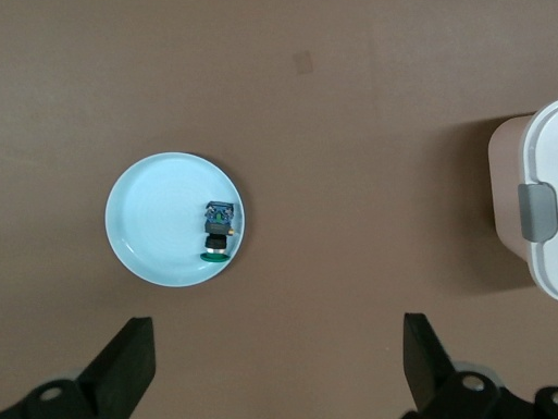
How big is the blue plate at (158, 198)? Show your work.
Real size ≈ 18.6 cm
Edge pixels: (106, 219), (244, 219)
Size in pixels = 244 - 106 = 138 px
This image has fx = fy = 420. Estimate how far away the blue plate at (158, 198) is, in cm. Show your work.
Distance = focal length * real size / size in pixels = 420 * 18.6 / 138 = 56.6 cm
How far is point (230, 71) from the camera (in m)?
0.574
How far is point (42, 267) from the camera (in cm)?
58.3
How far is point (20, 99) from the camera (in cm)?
56.0
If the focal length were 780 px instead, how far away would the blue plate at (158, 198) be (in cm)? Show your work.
Distance = focal length * real size / size in pixels = 780 * 18.6 / 138 = 105.1 cm
